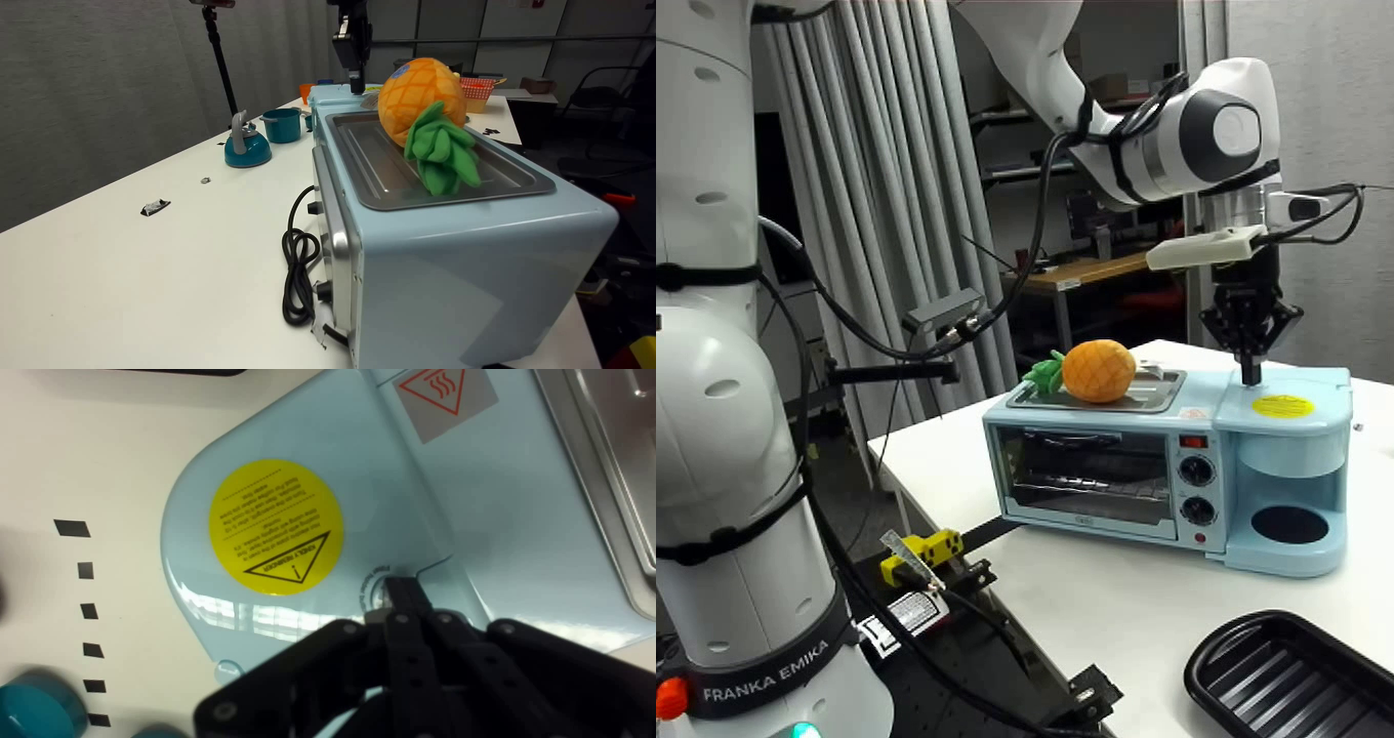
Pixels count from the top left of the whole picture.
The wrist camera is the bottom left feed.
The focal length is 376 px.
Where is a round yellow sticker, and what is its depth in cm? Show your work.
Location: (276, 526)
Edges: (275, 459), (275, 595)
Span in the image = 595 - 459 = 136 px
Actual span ~ 6.7 cm
Depth = focal length * actual span / span in the image = 376 * 6.7 / 136 = 18.5 cm
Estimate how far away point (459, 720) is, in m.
0.085
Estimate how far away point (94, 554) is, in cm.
41.6
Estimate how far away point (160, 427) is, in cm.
37.2
